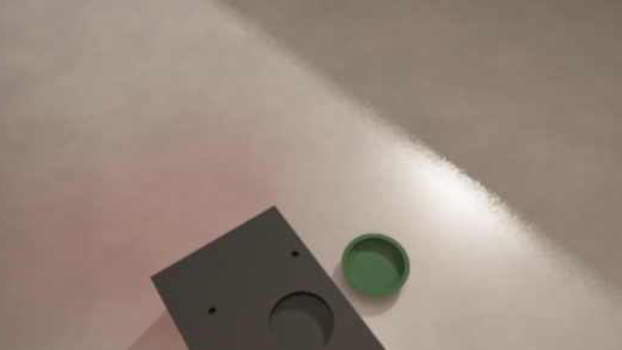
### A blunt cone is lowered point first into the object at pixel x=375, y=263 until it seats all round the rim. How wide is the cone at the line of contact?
55 mm

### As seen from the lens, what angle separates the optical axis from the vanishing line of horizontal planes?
54°

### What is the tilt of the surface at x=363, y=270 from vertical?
90°

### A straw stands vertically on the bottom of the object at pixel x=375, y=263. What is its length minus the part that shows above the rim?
9 mm

